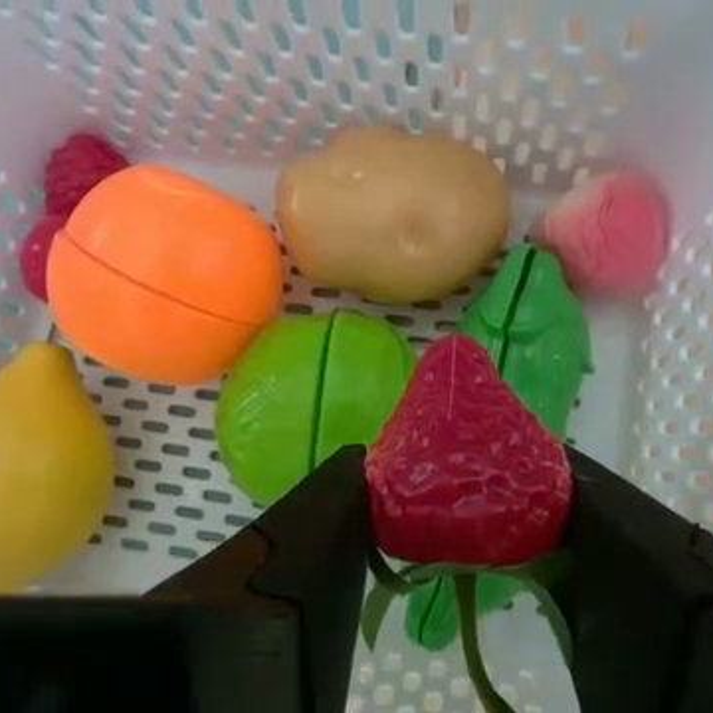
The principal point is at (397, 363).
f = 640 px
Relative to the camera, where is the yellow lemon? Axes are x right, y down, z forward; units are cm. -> -8.4, 2.5, 13.8
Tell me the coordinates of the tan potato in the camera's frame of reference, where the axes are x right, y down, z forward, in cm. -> -0.1, -3.5, 14.7
